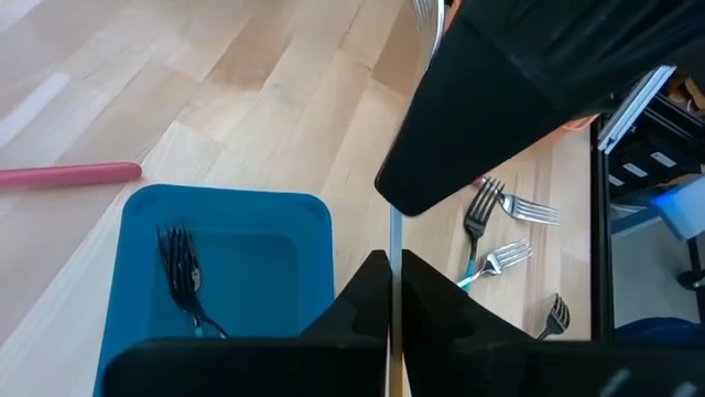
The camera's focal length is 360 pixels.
camera to pixel (284,113) distance pls
Answer: Roughly 0.345 metres from the viewpoint.
Estimate the distance from the camera to pixel (104,352).
Answer: I'd say 0.179 metres.
Estimate the camera's range to pixel (452,30).
Answer: It's 0.065 metres away.
What's nearer the camera in this picture, pixel (452,212) or pixel (307,240)?
Answer: Looks like pixel (307,240).
I want to know how far pixel (44,203) is from the camera.
Answer: Roughly 0.249 metres from the viewpoint.
